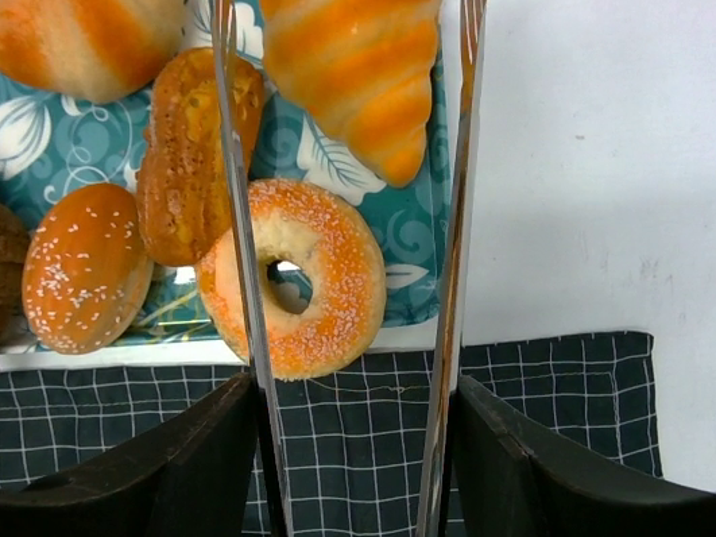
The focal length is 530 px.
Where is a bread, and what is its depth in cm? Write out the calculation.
Position in the image: (356, 70)
Edges: (277, 87), (429, 87)
Size in the image = 429 − 277 = 152 px
Real size ≈ 6.8 cm
Distance = focal length × real size ÷ size in the image = 530 × 6.8 ÷ 152 = 23.7 cm
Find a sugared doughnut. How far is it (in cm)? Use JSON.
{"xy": [316, 279], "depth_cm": 23.1}
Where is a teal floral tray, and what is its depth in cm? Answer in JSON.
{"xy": [6, 138], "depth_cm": 27.5}
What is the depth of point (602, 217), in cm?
26.7
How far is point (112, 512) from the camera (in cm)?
6.2
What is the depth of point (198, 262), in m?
0.24
